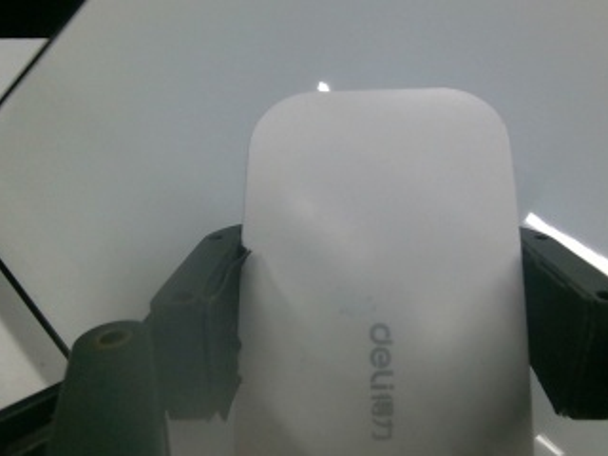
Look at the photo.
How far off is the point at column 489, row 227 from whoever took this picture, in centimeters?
About 7.8 centimeters from the camera.
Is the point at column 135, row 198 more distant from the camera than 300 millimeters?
no
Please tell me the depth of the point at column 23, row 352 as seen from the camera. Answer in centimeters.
18.1 centimeters or so.
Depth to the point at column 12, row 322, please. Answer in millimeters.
The point at column 12, row 322 sits about 189 millimeters away.
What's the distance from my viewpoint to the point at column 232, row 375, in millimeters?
Roughly 76 millimeters from the viewpoint.
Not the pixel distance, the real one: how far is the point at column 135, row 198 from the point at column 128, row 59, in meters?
Around 0.062 meters.
